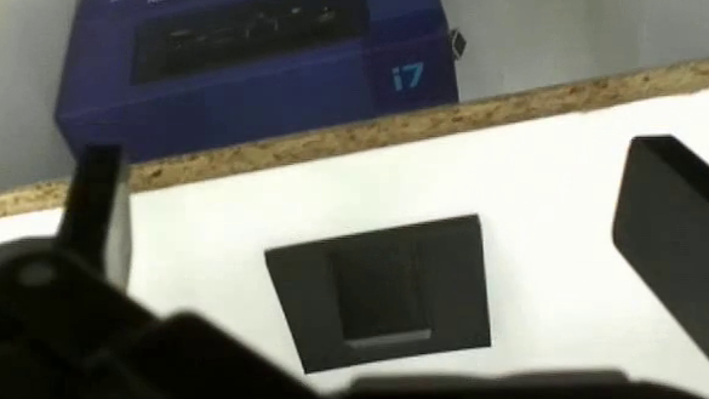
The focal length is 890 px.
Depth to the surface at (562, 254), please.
~287 millimetres
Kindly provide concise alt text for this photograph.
A dark block with a square recess rests on a white board between two gripper fingers, with a blue box marked "i7" beyond the board's edge.
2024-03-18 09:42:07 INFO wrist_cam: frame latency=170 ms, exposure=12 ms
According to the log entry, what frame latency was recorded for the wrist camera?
The recorded frame latency was 170 ms.
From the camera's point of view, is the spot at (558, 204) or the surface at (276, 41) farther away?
the surface at (276, 41)
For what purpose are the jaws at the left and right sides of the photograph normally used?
They are normally used to grasp and hold objects.
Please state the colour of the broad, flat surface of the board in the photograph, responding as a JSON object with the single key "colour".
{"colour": "white"}
